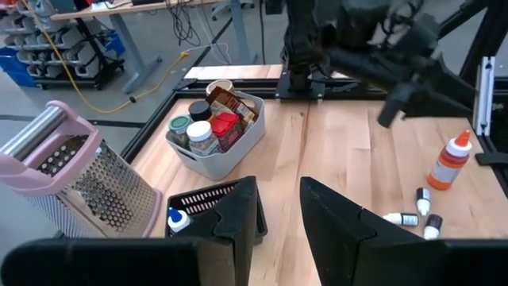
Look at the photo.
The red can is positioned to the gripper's left.
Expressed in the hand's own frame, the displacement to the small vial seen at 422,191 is twenty-six centimetres right, sixteen centimetres down and twenty-seven centimetres forward.
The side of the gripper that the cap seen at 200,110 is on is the left.
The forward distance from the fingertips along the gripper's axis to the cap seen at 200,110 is forty-one centimetres.
